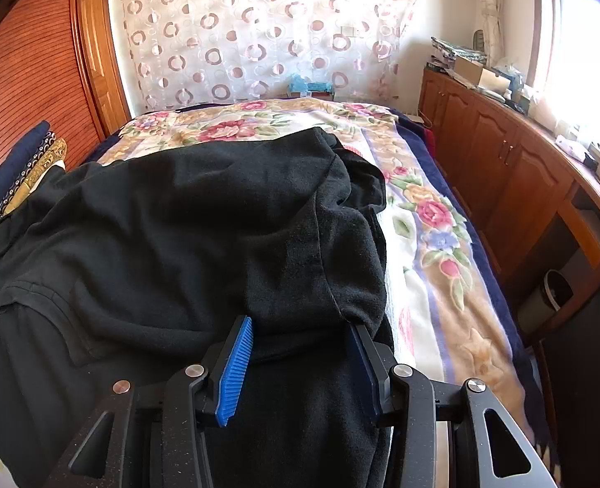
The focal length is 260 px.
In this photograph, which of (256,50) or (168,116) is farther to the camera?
(256,50)

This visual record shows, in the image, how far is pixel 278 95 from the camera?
170.6 cm

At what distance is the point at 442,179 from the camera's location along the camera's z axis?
2.364ft

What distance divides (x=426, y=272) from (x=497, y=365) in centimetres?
23.6

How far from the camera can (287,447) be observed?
0.093 m

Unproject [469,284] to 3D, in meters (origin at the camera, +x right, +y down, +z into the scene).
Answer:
(0.338, 0.074, 0.432)

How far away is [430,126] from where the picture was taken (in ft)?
4.954

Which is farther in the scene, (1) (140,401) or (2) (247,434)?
(2) (247,434)

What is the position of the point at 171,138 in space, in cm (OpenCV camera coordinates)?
(-54.4, -45.9, 94.2)

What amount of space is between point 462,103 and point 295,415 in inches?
62.94

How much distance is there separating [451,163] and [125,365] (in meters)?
1.648

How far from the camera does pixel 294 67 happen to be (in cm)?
154.4

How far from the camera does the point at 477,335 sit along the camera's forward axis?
0.354 m

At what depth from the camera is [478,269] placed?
1.487ft

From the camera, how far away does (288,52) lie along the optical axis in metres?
1.461

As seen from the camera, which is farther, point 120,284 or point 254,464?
point 120,284

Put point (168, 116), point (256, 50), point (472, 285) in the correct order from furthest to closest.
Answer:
point (256, 50) → point (168, 116) → point (472, 285)

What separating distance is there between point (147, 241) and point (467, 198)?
1432 mm

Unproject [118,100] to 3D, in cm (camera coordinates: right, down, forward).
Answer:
(-149.8, -123.3, 150.5)

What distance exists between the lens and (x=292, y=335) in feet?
0.401

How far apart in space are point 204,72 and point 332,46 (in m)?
0.951

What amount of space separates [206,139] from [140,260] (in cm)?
89.4

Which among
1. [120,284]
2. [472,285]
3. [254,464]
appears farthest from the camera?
[472,285]
